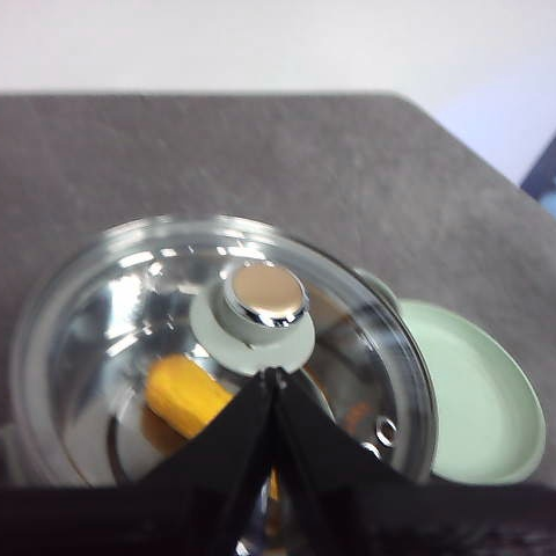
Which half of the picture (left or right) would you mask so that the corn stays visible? Right.
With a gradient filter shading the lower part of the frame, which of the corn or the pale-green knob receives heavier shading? The corn.
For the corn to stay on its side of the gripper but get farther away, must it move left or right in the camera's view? Left.
